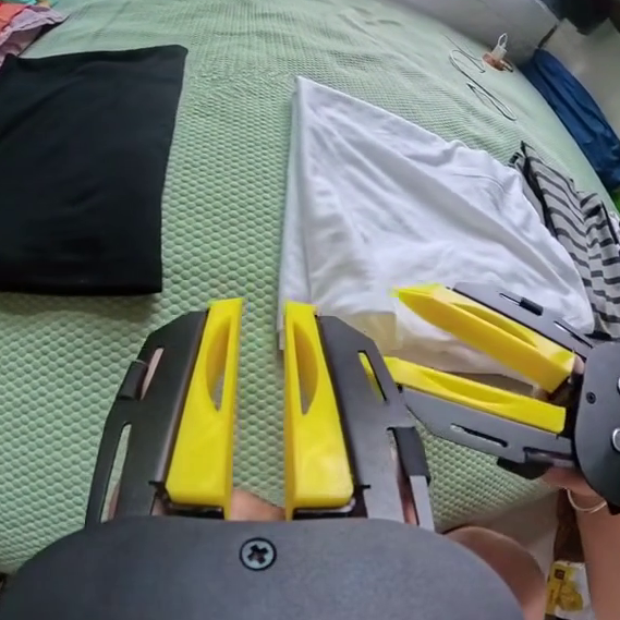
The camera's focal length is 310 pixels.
[request] Determine whether the surface at <155, 424> is positioned farther from the camera than the surface at <31, 210>. (Y/N)
[reply] N.
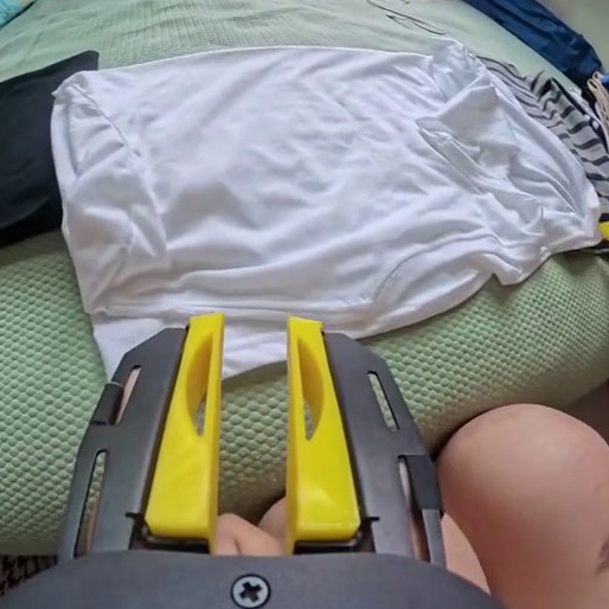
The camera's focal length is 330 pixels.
[request] Determine whether the surface at <410, 225> is positioned farther from the camera than the surface at <455, 404>. (Y/N)
[reply] Y.
